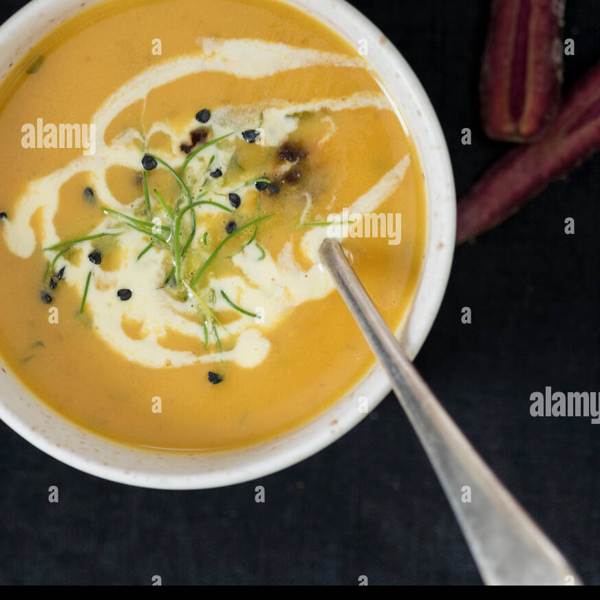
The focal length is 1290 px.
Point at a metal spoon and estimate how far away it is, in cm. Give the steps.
Pixel: (454, 457)
Opposite edges: (320, 245), (537, 584)
Size in pixels = sqrt((537 - 320)^2 + (584 - 245)^2) = 403 px
Actual size: about 8.9 cm
Depth = focal length * actual size / size in pixels = 1290 * 8.9 / 403 = 28.5 cm
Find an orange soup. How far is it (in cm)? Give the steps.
Pixel: (188, 217)
Opposite edges: (77, 421), (302, 13)
Size in pixels = sqrt((302 - 77)^2 + (421 - 13)^2) = 466 px
Actual size: about 13.9 cm
Depth = focal length * actual size / size in pixels = 1290 * 13.9 / 466 = 38.5 cm
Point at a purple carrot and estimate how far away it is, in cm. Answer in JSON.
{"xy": [593, 115], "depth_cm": 42.4}
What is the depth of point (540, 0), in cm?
41.8
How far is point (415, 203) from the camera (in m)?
0.389
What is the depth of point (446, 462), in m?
0.295
